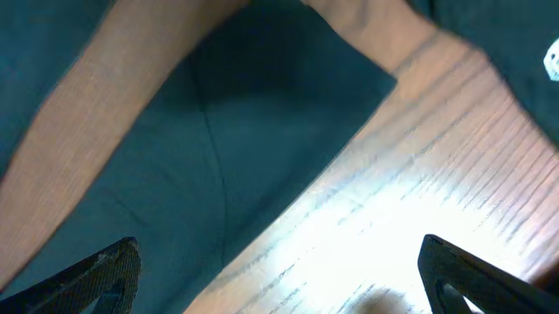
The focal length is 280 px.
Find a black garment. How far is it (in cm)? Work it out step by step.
Location: (260, 107)
Edges: (133, 127), (256, 235)
Apparent size = sqrt((256 - 133)**2 + (235 - 127)**2) = 164 px
Actual size ~ 12.7 cm
Depth = focal length * actual size / apparent size = 280 * 12.7 / 164 = 21.7 cm
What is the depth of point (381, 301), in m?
0.210
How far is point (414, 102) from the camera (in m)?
0.186
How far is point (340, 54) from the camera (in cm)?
18.8
